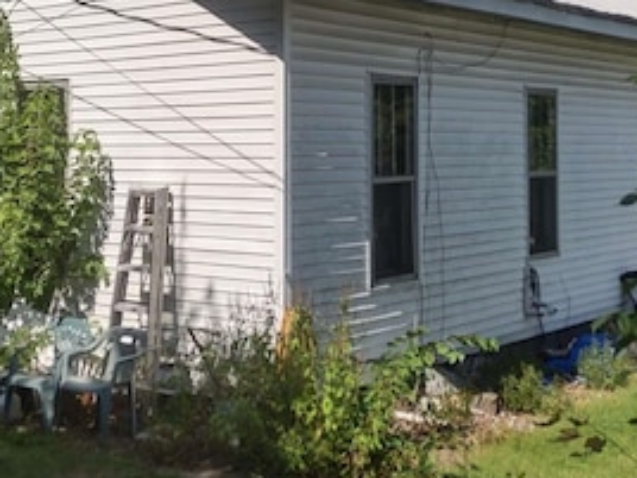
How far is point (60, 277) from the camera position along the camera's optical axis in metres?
9.50

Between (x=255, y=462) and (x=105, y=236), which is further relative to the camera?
(x=105, y=236)

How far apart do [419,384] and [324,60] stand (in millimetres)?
2943

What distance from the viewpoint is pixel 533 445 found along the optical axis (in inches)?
318

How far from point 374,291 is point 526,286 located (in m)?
2.91

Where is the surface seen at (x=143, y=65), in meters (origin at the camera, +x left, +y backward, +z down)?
(1.56, -9.15, -1.54)

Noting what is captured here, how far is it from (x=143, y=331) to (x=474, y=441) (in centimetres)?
286

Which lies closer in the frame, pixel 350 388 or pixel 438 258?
pixel 350 388

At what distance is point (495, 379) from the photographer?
1072 cm

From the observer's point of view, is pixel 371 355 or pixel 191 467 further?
pixel 371 355

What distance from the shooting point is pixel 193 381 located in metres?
8.69

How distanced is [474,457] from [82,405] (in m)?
3.28

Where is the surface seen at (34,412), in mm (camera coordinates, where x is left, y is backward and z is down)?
(2389, -8936, 1442)

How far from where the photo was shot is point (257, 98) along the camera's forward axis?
8436mm

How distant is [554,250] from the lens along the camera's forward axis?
12.2m

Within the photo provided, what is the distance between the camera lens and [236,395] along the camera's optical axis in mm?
7670

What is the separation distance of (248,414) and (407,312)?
105 inches

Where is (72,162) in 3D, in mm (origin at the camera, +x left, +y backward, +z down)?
(2248, -9458, -694)

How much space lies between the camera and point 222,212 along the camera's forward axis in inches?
345

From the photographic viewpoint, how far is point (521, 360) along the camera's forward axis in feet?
36.9

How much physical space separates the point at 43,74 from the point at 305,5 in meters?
2.97
